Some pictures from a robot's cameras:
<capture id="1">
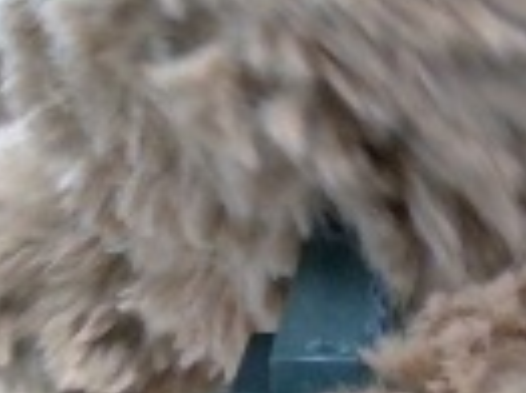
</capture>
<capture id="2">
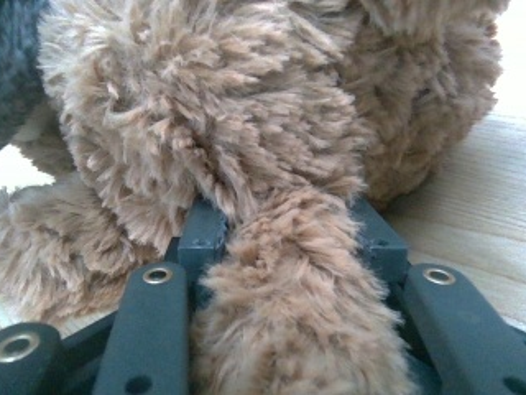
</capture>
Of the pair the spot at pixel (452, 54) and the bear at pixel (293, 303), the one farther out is the spot at pixel (452, 54).
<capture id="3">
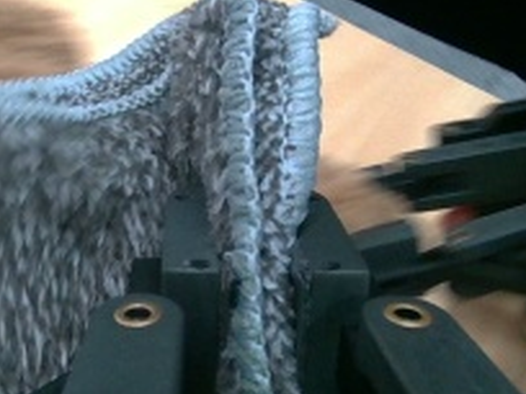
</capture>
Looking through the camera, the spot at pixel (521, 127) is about 20.1 cm away.
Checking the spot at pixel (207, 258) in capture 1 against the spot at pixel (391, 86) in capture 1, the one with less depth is the spot at pixel (391, 86) in capture 1.
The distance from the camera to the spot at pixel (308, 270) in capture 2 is 6.9 cm.
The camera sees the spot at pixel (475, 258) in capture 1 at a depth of 7.7 cm.
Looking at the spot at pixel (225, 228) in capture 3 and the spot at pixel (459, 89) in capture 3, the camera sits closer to the spot at pixel (225, 228) in capture 3.
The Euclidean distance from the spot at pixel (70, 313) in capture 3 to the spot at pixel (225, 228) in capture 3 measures 6.5 cm.
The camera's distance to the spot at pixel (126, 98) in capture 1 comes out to 8.8 cm.
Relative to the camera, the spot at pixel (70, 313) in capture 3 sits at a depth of 13.9 cm.
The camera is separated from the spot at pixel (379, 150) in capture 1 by 7.8 cm.
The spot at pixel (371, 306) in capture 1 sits 7.7 cm from the camera.
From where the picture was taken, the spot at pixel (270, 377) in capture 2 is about 5.8 cm away.
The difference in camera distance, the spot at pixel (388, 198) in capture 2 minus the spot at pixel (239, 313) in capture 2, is 4.7 cm.
